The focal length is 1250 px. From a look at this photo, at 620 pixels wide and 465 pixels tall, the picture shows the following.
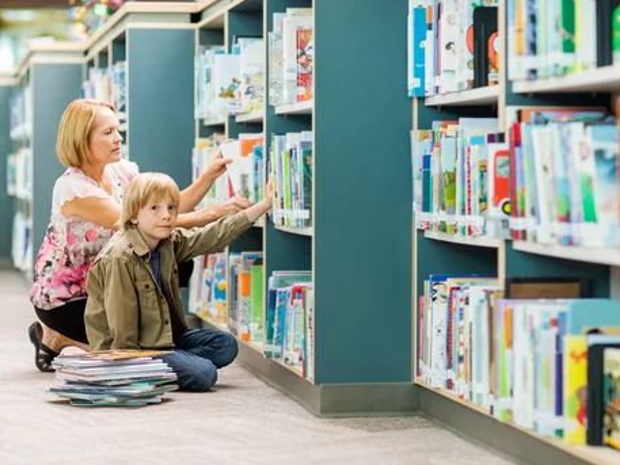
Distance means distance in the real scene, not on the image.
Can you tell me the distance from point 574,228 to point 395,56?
1.24 m

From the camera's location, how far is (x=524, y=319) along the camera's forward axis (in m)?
3.24

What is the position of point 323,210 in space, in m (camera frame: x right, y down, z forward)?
(0.04, -0.07, 4.09)

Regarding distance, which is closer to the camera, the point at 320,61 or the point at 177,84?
the point at 320,61

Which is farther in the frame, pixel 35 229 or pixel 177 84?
pixel 35 229

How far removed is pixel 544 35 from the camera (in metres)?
3.22

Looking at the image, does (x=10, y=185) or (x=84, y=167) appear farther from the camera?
(x=10, y=185)

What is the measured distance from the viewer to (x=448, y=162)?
152 inches

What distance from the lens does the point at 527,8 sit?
328cm

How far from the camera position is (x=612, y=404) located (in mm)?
2978

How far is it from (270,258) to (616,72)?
2.25 meters

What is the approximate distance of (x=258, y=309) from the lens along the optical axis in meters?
5.17

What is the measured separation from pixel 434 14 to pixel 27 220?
681cm

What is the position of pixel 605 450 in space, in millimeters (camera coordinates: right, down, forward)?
(707, 522, 3003)

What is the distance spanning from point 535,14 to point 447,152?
705mm

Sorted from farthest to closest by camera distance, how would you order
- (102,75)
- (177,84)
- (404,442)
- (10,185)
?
(10,185), (102,75), (177,84), (404,442)

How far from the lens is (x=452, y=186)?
387 centimetres

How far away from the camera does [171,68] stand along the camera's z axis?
655 centimetres

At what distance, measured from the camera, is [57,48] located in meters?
9.07

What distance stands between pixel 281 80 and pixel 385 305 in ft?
3.55

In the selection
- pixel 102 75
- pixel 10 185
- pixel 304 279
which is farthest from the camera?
pixel 10 185

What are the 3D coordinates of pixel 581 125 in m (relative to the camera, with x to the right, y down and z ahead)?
(0.65, -0.26, 3.02)

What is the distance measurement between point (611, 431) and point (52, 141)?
6.54 meters
